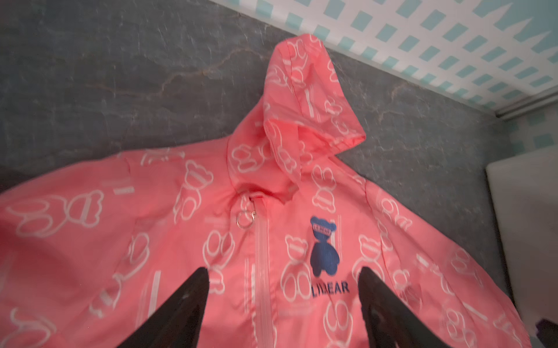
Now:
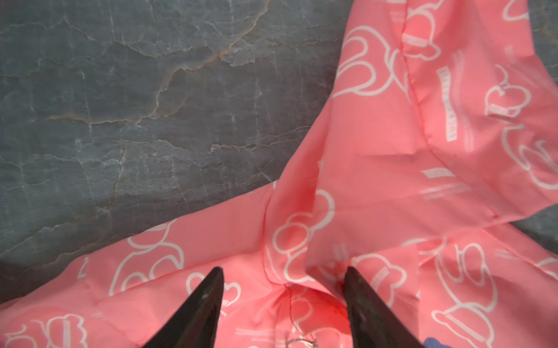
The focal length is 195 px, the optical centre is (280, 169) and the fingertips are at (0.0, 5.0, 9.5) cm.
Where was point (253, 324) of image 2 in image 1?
[215, 215]
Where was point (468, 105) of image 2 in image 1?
[317, 105]
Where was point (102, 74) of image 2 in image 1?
[128, 68]
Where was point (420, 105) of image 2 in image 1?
[299, 101]
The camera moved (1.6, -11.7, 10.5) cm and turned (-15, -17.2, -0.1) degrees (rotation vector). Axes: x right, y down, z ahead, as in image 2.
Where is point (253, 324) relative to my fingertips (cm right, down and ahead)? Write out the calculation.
Same point in image 1: (215, 215)
Lens distortion: small
Corrected for the turn = (215, 215) rotated by (15, 17.2, 0.1) degrees = (277, 162)
Parallax in y = 162 - 324 = -162 px
Pixels from centre = 162 - 169 = -7 px
Depth = (focal length * move down - pixels from centre * move ahead) / parallax = (195 * (-11.7) - (-7) * 10.5) / (-162) = (-2281.5 - (-73.5)) / (-162) = -2208 / (-162) = 13.6 cm
Right of the camera ≈ -1.9 cm
Down from the camera ≈ 10.1 cm
Offset = (right, down, depth) - fingertips = (-1.9, 10.1, 13.6) - (0.0, 5.0, 9.5) = (-1.9, 5.1, 4.1) cm
Would closing now pinch that exact spot? no
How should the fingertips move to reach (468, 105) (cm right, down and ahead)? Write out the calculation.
Same point in image 1: (317, 105)
Lens distortion: small, but non-square pixels can throw off triangulation
Depth by eye ≈ 11.3 cm
Right of the camera ≈ 10.9 cm
Down from the camera ≈ -3.5 cm
Offset = (right, down, depth) - fingertips = (10.9, -3.5, 11.3) - (0.0, 5.0, 9.5) = (10.9, -8.5, 1.8) cm
Would closing now pinch that exact spot? no
